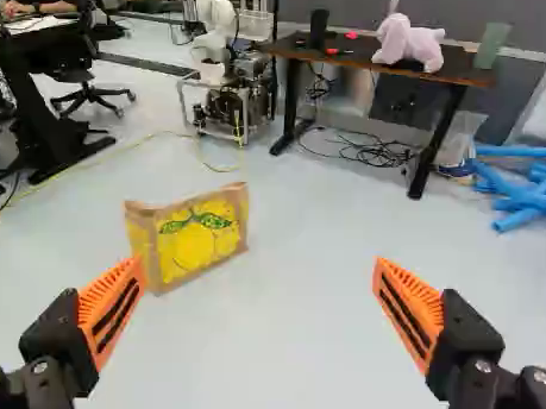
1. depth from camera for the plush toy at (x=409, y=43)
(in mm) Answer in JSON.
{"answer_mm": 1239}
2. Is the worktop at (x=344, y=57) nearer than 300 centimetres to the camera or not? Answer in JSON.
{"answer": true}
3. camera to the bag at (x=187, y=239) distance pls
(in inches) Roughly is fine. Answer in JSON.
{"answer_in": 44}
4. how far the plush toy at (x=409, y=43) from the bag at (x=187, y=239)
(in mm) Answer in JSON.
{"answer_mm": 1248}
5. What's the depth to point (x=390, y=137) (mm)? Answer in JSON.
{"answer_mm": 2062}
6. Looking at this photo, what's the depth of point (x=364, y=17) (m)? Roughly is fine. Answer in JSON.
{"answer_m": 1.72}
